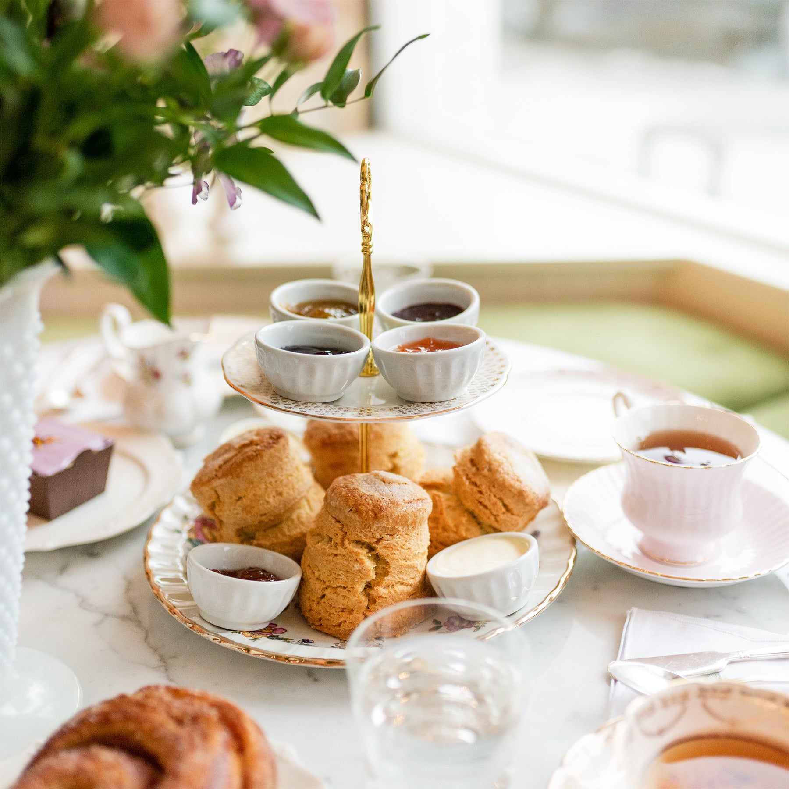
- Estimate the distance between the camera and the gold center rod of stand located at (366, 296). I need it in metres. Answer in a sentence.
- The gold center rod of stand located at (366, 296) appears at a camera distance of 0.778 m.
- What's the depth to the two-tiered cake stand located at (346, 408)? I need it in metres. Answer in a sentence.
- The range from the camera to the two-tiered cake stand located at (346, 408) is 0.727 m.
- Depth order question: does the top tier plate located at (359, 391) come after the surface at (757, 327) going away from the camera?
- no
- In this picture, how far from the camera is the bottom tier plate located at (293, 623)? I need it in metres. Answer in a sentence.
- The distance from the camera to the bottom tier plate located at (293, 623) is 0.753 m.
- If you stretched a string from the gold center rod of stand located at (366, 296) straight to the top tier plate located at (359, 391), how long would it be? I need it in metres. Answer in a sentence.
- Taking depth into account, the gold center rod of stand located at (366, 296) and the top tier plate located at (359, 391) are 0.062 m apart.
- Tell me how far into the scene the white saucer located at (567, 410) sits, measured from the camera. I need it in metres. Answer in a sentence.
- The distance from the camera to the white saucer located at (567, 410) is 1.025 m.
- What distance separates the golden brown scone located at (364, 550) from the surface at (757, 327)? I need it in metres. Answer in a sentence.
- The straight-line distance between the golden brown scone located at (364, 550) and the surface at (757, 327) is 0.776 m.
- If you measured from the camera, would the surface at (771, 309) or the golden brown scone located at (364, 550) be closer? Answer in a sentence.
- Depth-wise, of the surface at (771, 309) and the golden brown scone located at (364, 550), the nearer is the golden brown scone located at (364, 550).
